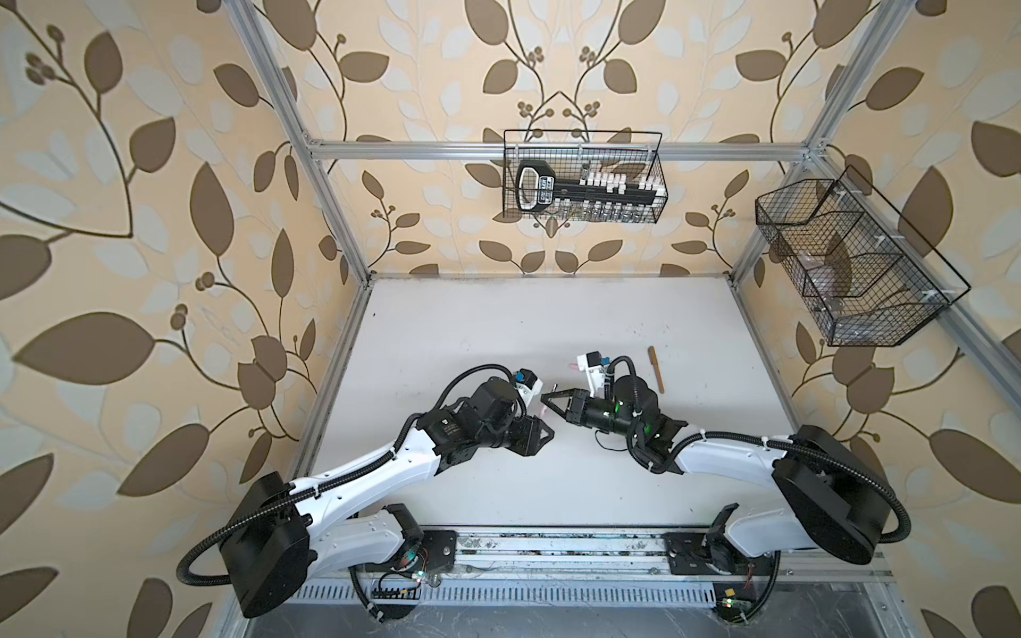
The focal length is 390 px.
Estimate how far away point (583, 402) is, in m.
0.71
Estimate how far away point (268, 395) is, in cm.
84.6
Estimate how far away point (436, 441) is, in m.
0.56
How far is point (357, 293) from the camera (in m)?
1.26
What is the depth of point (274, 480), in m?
0.44
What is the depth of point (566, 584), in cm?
71.9
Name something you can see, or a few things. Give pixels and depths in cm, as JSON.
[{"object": "aluminium base rail", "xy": [485, 567], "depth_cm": 73.9}]
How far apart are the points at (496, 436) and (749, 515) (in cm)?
41.5
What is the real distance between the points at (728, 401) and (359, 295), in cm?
109.9
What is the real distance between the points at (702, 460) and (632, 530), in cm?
30.8
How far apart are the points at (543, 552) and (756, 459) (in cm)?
46.3
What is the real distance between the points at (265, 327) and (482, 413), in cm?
53.8
